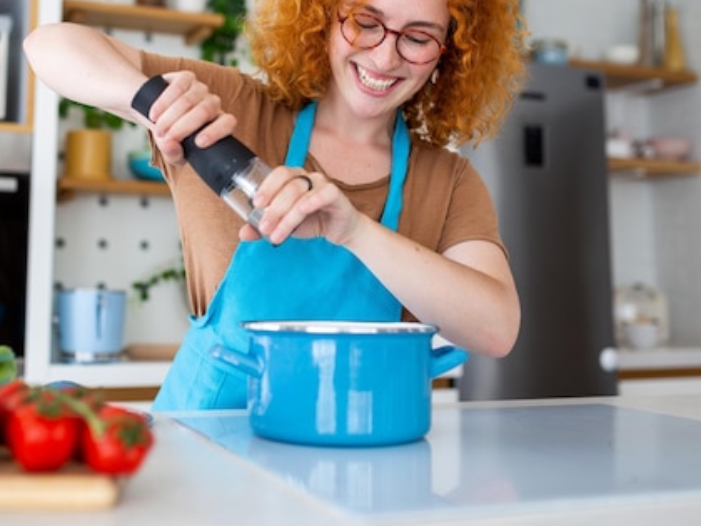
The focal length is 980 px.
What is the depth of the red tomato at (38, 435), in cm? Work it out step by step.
Opposite edges: (43, 387), (43, 472)
Real size ≈ 6.5 cm
Size in pixels = 472 - 387 = 85 px
Distance = focal length × real size / size in pixels = 980 × 6.5 / 85 = 74.9 cm
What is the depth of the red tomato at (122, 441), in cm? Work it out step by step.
Opposite edges: (79, 441), (154, 441)
Real size ≈ 5.7 cm
Size in pixels = 154 - 79 = 75 px
Distance = focal length × real size / size in pixels = 980 × 5.7 / 75 = 74.5 cm
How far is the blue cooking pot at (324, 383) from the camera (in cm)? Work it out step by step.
Opposite edges: (214, 357), (466, 357)
Real size ≈ 25.6 cm
Size in pixels = 466 - 214 = 252 px
Distance = focal length × real size / size in pixels = 980 × 25.6 / 252 = 99.6 cm
